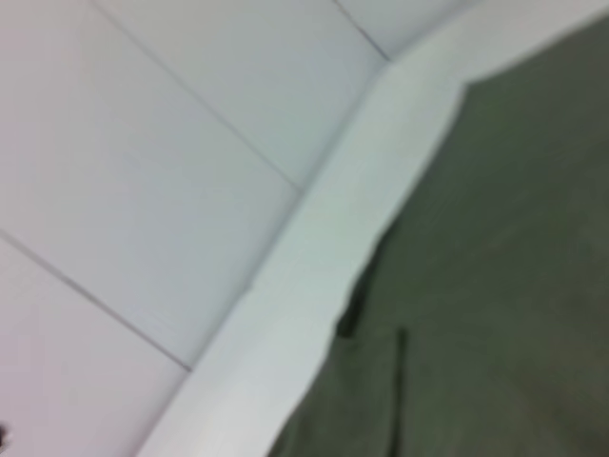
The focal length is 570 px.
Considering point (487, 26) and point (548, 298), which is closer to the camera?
point (548, 298)

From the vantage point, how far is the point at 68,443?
2.699 feet

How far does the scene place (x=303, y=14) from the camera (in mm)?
1149

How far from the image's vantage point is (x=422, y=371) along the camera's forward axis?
44.3cm

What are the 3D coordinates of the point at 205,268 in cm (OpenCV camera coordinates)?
(-17.6, 6.1, 96.9)

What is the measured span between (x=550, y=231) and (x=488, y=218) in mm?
82

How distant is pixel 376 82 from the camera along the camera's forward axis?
3.832 ft

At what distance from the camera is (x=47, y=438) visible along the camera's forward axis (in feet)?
2.657

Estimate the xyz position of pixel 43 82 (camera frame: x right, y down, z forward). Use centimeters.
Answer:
(-40.2, -22.5, 87.8)

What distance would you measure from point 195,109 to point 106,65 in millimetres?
157

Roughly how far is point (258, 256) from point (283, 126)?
0.259m

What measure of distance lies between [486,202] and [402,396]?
20.2 cm

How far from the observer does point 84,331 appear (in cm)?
85.7

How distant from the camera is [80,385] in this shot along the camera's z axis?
0.843 meters

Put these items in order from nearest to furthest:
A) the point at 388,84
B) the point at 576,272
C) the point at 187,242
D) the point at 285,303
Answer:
the point at 576,272 → the point at 285,303 → the point at 187,242 → the point at 388,84

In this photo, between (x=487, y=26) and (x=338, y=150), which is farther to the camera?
(x=338, y=150)

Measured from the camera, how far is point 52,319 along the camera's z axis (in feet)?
2.750

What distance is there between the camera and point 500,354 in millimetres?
391

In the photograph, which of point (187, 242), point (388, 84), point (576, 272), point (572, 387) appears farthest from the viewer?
point (388, 84)

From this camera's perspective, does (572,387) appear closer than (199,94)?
Yes

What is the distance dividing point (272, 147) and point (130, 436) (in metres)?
0.545

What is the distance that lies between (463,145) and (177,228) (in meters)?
0.503

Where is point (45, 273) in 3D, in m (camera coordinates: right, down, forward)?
(-0.383, 0.061, 0.842)
